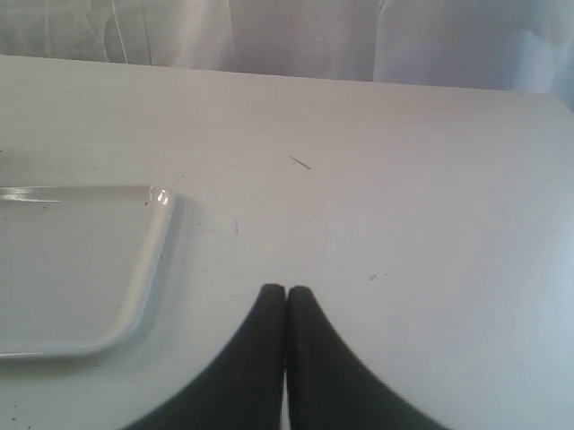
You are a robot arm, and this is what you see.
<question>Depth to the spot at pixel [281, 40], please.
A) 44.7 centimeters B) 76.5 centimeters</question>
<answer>B)</answer>
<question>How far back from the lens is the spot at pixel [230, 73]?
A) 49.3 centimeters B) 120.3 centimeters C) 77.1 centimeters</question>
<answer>C)</answer>
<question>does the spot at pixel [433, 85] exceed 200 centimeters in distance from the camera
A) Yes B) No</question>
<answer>B)</answer>
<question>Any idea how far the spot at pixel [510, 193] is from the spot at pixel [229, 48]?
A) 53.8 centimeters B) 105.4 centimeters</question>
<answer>A)</answer>
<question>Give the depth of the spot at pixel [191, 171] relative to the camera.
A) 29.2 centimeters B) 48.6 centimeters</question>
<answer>B)</answer>
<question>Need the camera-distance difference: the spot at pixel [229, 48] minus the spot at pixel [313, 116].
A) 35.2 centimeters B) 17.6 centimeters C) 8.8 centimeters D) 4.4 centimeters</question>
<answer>B)</answer>
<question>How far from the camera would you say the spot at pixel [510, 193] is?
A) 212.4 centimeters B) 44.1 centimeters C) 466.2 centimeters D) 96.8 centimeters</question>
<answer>B)</answer>
